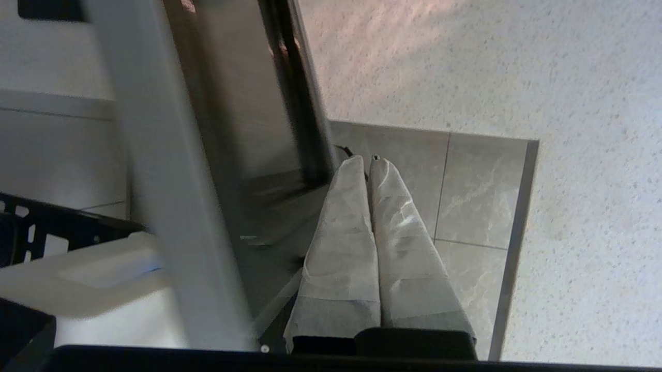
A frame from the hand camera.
Query: how far away is the spot at x=644, y=88 from the camera in this shot
Result: 0.318 metres from the camera.
Query: the depth at the spot at x=73, y=32?
Result: Depth: 0.448 metres.
Query: Figure out the depth difference between the spot at x=64, y=228 and the closer spot at x=552, y=210
Result: That's about 0.130 metres.
Query: Which one's nearer, the spot at x=89, y=88 or the spot at x=563, y=279?
Result: the spot at x=563, y=279
Query: Depth estimate for the spot at x=474, y=145, please.
Result: It's roughly 0.361 metres from the lens.
